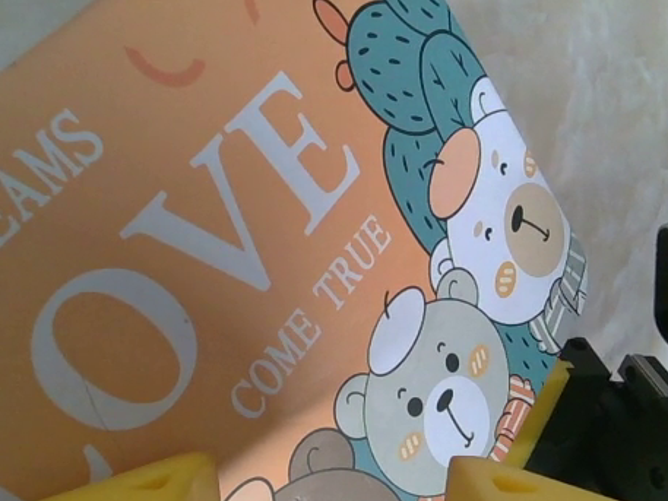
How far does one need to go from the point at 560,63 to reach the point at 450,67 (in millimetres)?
178

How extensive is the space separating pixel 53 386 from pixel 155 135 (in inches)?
1.53

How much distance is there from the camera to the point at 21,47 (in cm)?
14.0

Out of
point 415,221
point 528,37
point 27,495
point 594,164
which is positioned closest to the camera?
point 27,495

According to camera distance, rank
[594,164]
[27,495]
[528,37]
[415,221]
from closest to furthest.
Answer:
[27,495] < [415,221] < [528,37] < [594,164]

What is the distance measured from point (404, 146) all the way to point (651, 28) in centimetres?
28.7

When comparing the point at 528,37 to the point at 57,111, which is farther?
the point at 528,37

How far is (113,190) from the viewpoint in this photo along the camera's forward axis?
3.23 inches

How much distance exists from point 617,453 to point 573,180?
0.462 feet

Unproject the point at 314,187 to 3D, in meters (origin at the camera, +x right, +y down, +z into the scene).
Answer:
(-0.003, -0.011, 0.104)

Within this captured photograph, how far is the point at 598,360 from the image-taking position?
0.641 ft

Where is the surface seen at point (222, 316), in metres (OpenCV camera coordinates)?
(-0.018, 0.011, 0.094)

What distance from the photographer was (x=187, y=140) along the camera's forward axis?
0.293 feet

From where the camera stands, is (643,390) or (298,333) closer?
(298,333)

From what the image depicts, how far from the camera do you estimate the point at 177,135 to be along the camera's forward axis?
0.09 metres

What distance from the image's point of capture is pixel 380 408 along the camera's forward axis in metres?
0.11

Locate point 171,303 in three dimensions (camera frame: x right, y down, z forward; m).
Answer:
(-0.025, 0.008, 0.088)

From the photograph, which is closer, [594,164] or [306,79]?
[306,79]

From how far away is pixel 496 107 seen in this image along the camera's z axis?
0.439 ft

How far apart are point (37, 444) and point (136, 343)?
0.02 m

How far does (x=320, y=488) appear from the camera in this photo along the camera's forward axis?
0.11 meters

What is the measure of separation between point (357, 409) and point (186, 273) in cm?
4.4

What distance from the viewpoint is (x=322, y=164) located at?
0.345 ft
